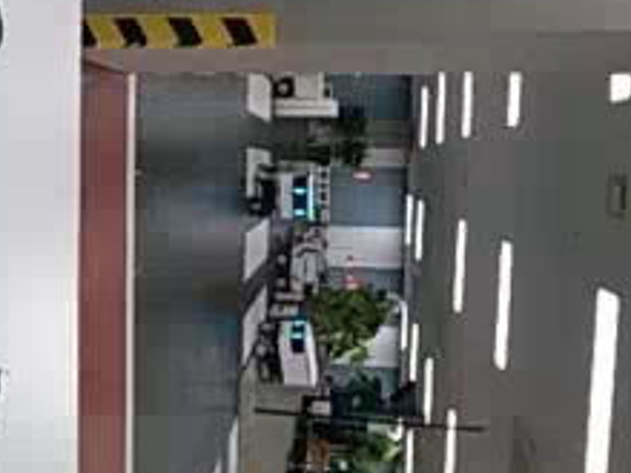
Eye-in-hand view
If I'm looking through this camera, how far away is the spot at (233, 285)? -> That's 6066 mm.
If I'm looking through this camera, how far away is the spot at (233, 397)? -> That's 6220 mm.
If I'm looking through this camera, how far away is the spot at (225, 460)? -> That's 5837 mm.
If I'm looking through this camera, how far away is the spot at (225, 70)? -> That's 2620 mm.
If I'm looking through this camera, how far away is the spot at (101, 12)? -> That's 2001 mm.
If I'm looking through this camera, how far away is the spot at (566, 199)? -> That's 4809 mm.
